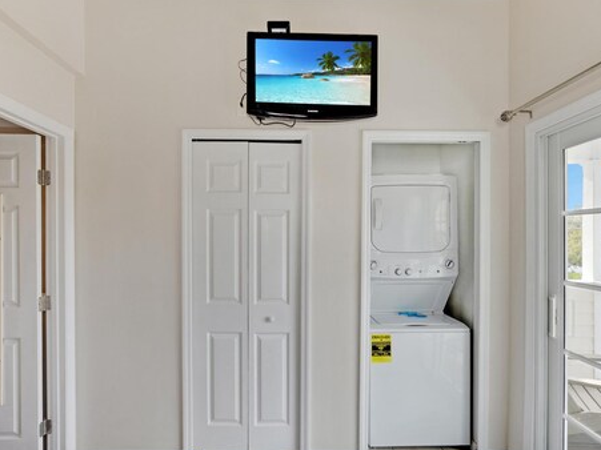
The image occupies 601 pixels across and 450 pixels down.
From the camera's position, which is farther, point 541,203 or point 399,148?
point 399,148

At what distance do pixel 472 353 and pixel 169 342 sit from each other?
1.93 m

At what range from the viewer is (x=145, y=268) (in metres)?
2.48

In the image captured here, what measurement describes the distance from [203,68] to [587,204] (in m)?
2.21

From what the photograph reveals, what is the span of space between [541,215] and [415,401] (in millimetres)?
1372

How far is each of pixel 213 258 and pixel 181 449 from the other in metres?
1.19

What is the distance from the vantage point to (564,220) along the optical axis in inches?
86.3

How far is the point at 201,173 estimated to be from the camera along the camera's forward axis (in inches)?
99.2

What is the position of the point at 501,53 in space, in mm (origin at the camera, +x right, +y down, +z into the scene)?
(1240, -1055, 2589)

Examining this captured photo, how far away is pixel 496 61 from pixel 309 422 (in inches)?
98.5

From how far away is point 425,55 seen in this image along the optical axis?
2.57m

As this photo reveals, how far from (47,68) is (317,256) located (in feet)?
6.03

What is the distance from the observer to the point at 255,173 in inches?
100

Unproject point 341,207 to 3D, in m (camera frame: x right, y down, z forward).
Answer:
(0.25, -0.11, 2.53)

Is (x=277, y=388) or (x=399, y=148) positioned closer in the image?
(x=277, y=388)

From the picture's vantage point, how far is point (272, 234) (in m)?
2.54

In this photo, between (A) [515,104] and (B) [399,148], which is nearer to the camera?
(A) [515,104]

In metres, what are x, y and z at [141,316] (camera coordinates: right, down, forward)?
(-0.98, 0.56, 2.47)

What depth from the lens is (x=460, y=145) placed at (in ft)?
9.53

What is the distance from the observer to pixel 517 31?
2497mm

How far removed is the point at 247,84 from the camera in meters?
2.41
